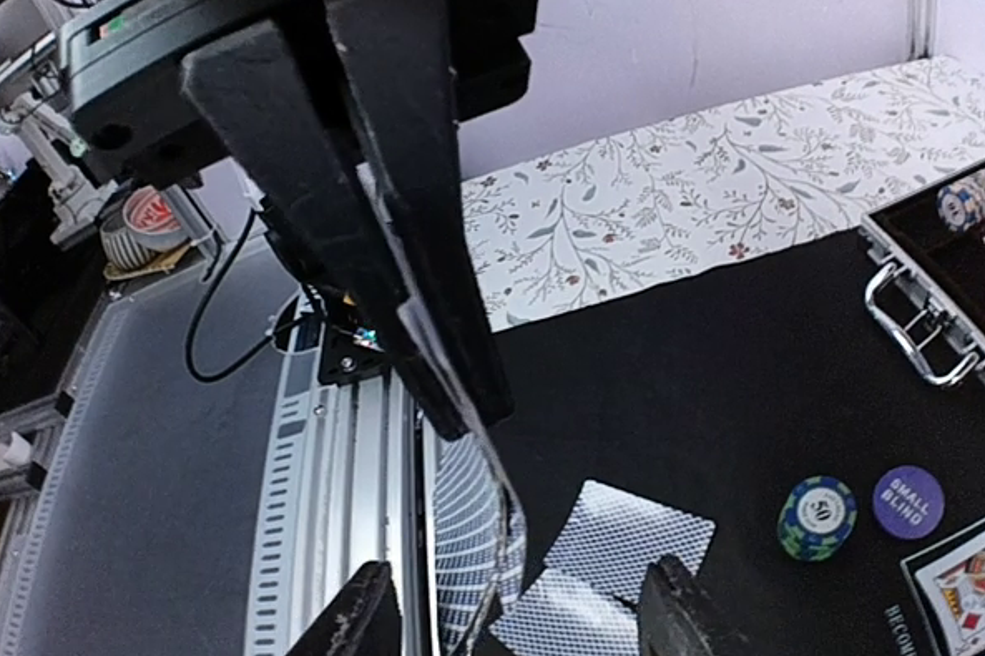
For the fingers to line up with the green-blue chip, the hand should shift 159 millimetres right.
In camera coordinates, the metal table rail has a depth of 407 millimetres.
The approach depth from the fingertips to the green-blue chip is about 117 millimetres.
The side-to-side move that centers the gripper on the metal table rail is 136 millimetres left.
